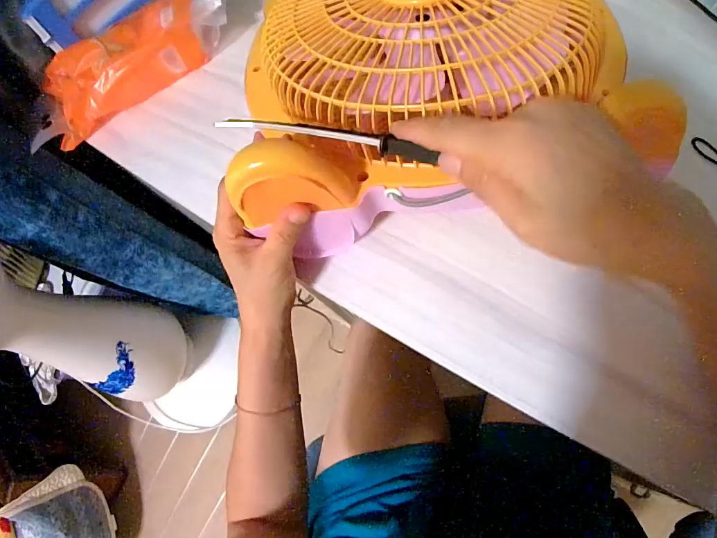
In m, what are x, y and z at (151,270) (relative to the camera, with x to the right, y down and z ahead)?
(-0.420, -0.001, 0.788)

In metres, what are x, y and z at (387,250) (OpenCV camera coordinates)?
(0.023, -0.015, 0.344)

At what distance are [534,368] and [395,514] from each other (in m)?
0.299

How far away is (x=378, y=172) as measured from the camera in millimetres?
277

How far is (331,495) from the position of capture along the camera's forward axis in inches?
20.14

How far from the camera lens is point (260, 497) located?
33.8 cm

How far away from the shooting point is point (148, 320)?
97.8cm

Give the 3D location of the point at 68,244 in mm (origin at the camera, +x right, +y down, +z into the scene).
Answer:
(-499, -50, 604)

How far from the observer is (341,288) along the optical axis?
1.109 feet

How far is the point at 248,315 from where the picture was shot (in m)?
0.316

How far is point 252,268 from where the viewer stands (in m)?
0.296

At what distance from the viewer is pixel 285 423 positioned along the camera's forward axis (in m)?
0.340

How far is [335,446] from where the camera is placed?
1.812ft
